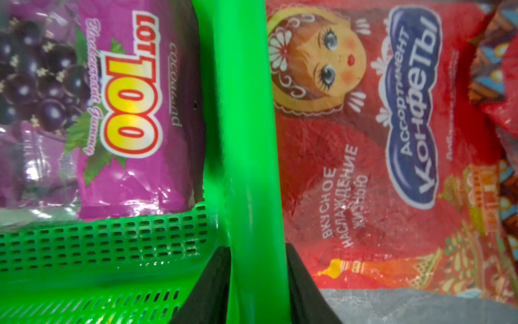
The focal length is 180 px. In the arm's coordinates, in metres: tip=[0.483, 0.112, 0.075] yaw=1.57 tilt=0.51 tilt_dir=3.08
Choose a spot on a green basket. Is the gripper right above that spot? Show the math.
Green basket: at (119, 270)
Going straight down, the gripper lands at: (256, 261)
Gap right in the image ≈ -0.112 m
Gap up in the image ≈ -0.037 m
Image right, in the arm's axes = (cos(yaw), sin(yaw)) = (cos(1.57), sin(1.57)) = (0.001, 1.000)
Image up, in the arm's axes = (-sin(yaw), cos(yaw)) = (-1.000, 0.001)
Move = gap right * image right + gap up * image up = -0.112 * (0.001, 1.000) + (-0.037) * (-1.000, 0.001) = (0.037, -0.112) m
Target = tip + move = (0.483, 0.112) + (0.037, -0.112) = (0.520, 0.000) m
Length of the move = sqrt(0.037^2 + (-0.112)^2) = 0.118 m
Lined up (within 0.02 m)? 0.118 >= 0.02, so no
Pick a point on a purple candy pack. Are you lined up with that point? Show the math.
Purple candy pack: at (103, 126)
Going straight down, the gripper lands at: (256, 261)
Gap right in the image ≈ -0.080 m
Gap up in the image ≈ 0.064 m
Image right, in the arm's axes = (cos(yaw), sin(yaw)) = (cos(1.57), sin(1.57)) = (0.001, 1.000)
Image up, in the arm's axes = (-sin(yaw), cos(yaw)) = (-1.000, 0.001)
Move = gap right * image right + gap up * image up = -0.080 * (0.001, 1.000) + 0.064 * (-1.000, 0.001) = (-0.064, -0.080) m
Target = tip + move = (0.483, 0.112) + (-0.064, -0.080) = (0.419, 0.032) m
Length of the move = sqrt((-0.064)^2 + (-0.080)^2) = 0.102 m
Lined up (within 0.02 m)? 0.102 >= 0.02, so no
